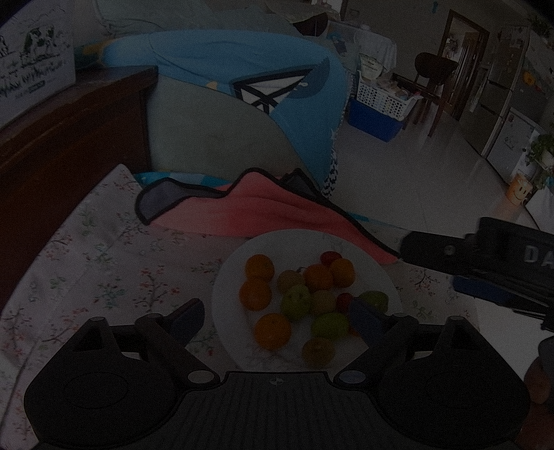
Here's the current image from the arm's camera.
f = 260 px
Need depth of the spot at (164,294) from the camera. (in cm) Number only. 25.1
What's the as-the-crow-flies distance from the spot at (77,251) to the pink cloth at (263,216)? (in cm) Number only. 24.6
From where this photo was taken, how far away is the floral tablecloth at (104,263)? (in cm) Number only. 26.4
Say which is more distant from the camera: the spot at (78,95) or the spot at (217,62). spot at (217,62)
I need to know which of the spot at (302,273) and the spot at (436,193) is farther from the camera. spot at (436,193)
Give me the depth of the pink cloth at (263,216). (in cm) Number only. 33.0
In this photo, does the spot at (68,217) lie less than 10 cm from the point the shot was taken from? no
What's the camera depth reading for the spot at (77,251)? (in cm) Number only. 24.8
